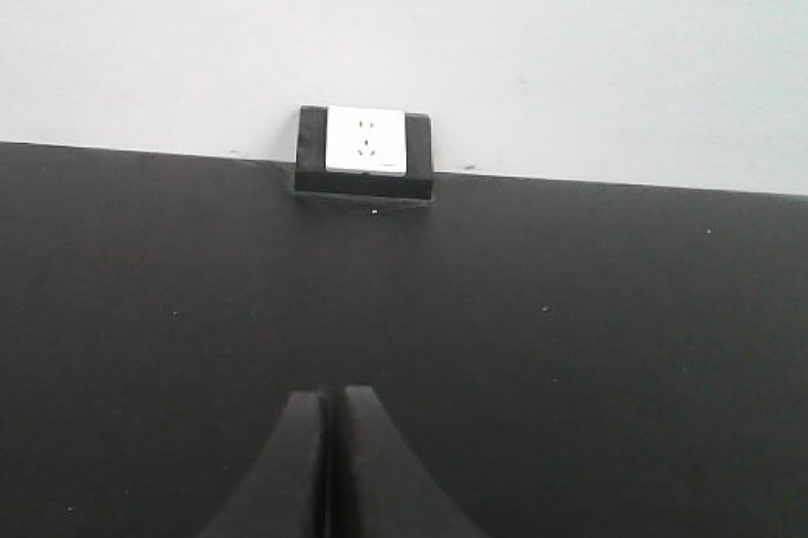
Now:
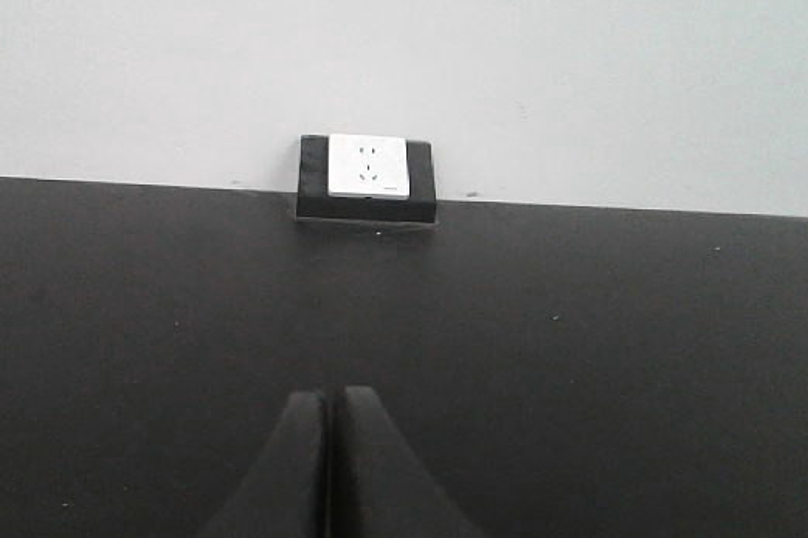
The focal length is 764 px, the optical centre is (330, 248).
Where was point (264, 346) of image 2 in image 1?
[260, 337]
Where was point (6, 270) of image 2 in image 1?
[7, 249]
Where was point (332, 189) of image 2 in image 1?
[330, 165]
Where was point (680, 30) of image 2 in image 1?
[688, 5]
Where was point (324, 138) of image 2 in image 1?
[323, 110]
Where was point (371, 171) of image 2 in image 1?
[369, 146]
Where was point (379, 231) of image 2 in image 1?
[376, 208]
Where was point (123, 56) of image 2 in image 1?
[120, 22]
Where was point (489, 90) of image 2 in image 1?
[491, 63]
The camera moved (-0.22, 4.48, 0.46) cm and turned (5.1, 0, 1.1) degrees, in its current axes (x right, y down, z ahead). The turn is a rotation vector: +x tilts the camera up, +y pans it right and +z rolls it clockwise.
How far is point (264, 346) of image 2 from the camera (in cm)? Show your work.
Match in image 1: (260, 337)
Lens distortion: small
Without the rotation = (260, 337) rotated by (-5.1, 0, -1.1) degrees = (261, 408)
Disparity in y = 408 - 346 = 62 px
Pixels from centre = 408 - 248 = 160 px
Depth = (focal length * move down - pixels from centre * move ahead) / disparity = (764 * 4.48 - 160 * 0.46) / 62 = (3422.72 - 73.6) / 62 = 3349.12 / 62 = 54.0 cm
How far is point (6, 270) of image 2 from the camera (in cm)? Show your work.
Match in image 1: (7, 249)
Lens distortion: small
Without the rotation = (7, 249) rotated by (-5.1, 0, -1.1) degrees = (6, 323)
Disparity in y = 323 - 270 = 53 px
Pixels from centre = 323 - 248 = 75 px
Depth = (focal length * move down - pixels from centre * move ahead) / disparity = (764 * 4.48 - 75 * 0.46) / 53 = (3422.72 - 34.5) / 53 = 3388.22 / 53 = 63.9 cm
